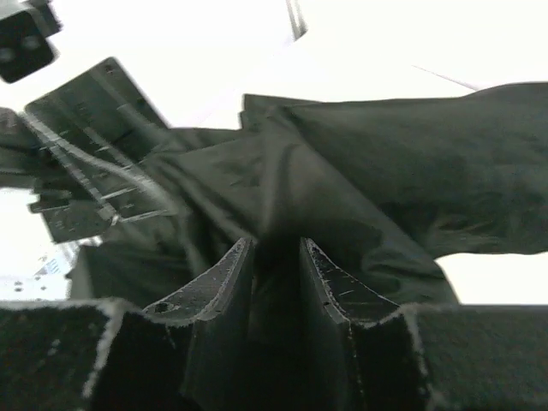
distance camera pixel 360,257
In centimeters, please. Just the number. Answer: 15.9
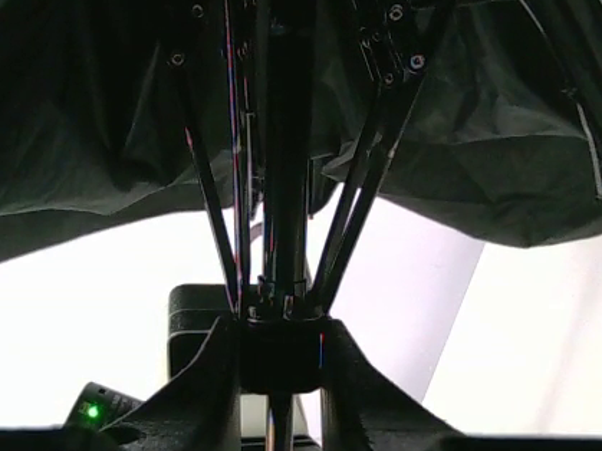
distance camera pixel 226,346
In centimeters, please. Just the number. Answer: 11.7
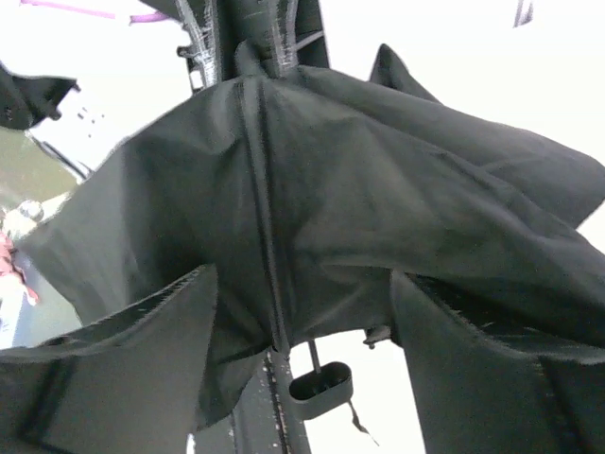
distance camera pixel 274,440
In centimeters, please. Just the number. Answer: 46.8
